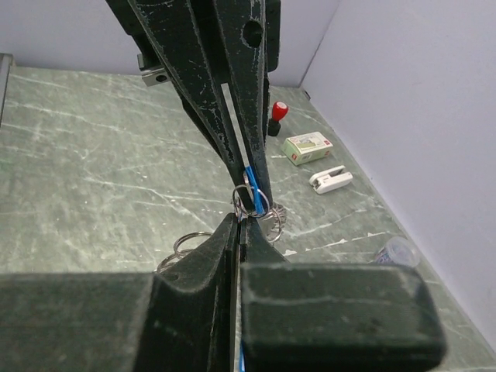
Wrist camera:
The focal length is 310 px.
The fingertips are 303 mm off the table.
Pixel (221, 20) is 377 mm above the table.
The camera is 420 mm above the table.
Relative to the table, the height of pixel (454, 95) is 247 mm.
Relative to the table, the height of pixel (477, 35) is 338 mm.
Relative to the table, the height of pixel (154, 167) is 0 mm.
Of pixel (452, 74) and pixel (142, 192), pixel (452, 74) is higher.
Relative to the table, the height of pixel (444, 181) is 125 mm.
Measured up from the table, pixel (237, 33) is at 374 mm.
